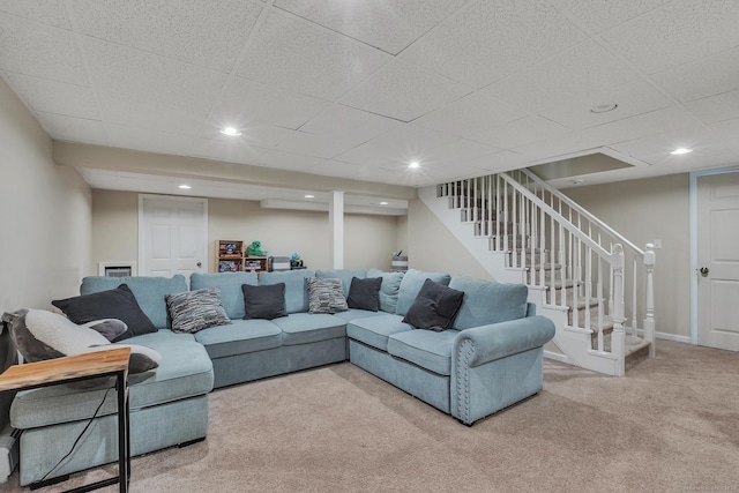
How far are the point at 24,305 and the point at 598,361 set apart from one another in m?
4.78

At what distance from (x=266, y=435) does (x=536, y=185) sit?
4.61 meters

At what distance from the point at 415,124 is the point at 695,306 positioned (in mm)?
4424

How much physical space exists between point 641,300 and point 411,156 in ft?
12.6

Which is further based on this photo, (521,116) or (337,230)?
(337,230)

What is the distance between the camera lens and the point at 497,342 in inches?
95.1

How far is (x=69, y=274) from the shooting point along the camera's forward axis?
3871 millimetres

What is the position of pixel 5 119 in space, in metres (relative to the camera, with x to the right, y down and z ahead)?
(-2.13, -0.74, 2.04)

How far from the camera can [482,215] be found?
4.93 m

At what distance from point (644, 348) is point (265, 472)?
4.03 m

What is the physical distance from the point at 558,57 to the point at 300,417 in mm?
2715

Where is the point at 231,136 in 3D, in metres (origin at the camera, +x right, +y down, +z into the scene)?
(-1.21, -0.96, 3.05)

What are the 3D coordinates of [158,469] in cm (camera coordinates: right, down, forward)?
(-116, 123, 192)

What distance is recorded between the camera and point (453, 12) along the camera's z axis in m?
1.43

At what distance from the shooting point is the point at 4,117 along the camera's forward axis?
6.63 feet

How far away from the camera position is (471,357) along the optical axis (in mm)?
2330

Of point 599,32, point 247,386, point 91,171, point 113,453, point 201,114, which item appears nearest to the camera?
point 599,32

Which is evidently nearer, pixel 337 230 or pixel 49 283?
pixel 49 283

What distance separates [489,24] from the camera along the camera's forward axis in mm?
1515

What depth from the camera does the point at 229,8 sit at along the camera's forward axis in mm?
1408

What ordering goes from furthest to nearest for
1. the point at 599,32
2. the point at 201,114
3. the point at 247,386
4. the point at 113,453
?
the point at 247,386
the point at 201,114
the point at 113,453
the point at 599,32

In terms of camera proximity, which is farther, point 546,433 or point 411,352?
point 411,352

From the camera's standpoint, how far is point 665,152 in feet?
11.5
